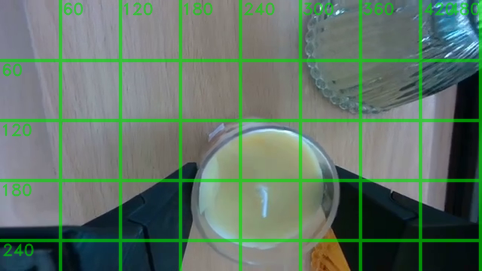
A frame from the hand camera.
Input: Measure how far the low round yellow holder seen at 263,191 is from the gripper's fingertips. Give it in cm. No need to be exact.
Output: 2
